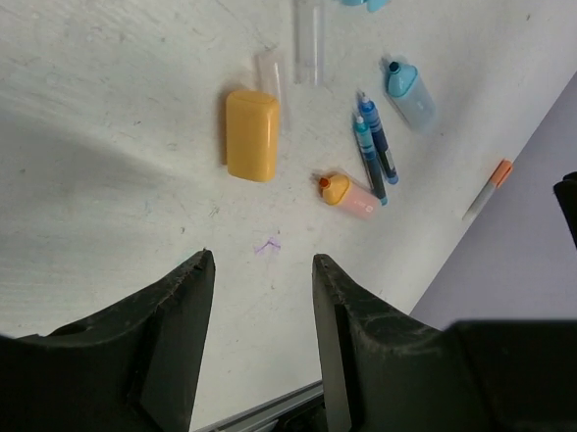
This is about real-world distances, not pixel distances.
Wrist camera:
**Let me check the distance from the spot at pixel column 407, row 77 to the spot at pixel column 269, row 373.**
about 30.0 centimeters

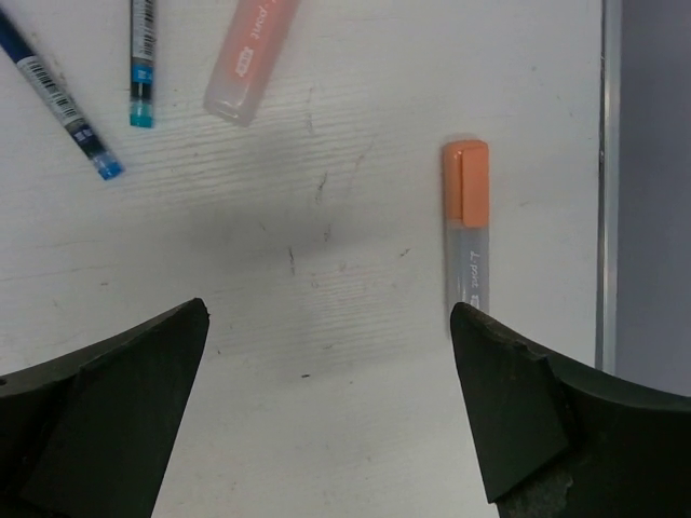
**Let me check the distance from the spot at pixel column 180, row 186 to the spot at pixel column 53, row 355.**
about 11.4 centimeters

